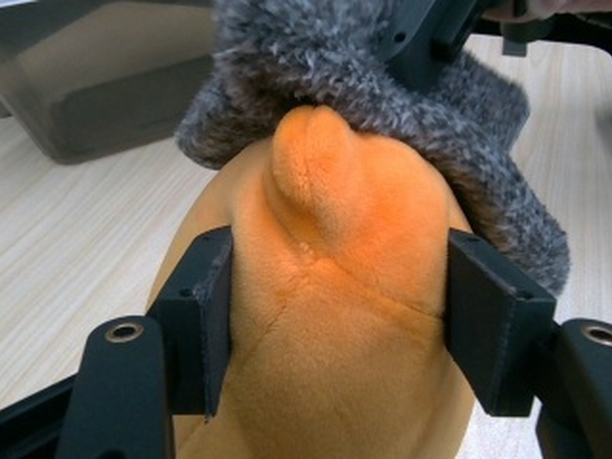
Any idea how far the orange plush toy at pixel (343, 316) is from point (138, 400)?
Answer:
4.0 cm.
Which lies at the greater depth: point (387, 178) or point (138, 400)?
Answer:
Point (387, 178).
Depth reading at the orange plush toy at pixel (343, 316)?
Answer:
7.9 cm.
I'm trying to tell which is farther from the camera, point (542, 56) or point (199, 228).
Answer:
Point (542, 56).
So how far away from us is point (511, 354) in this picture?
Answer:
6.8 cm.
What's the additional depth of point (46, 33) compared with point (385, 138)?
Answer:
14.8 cm.
For the log: distance between point (46, 33) and point (199, 228)?
Answer:
22.8 cm.
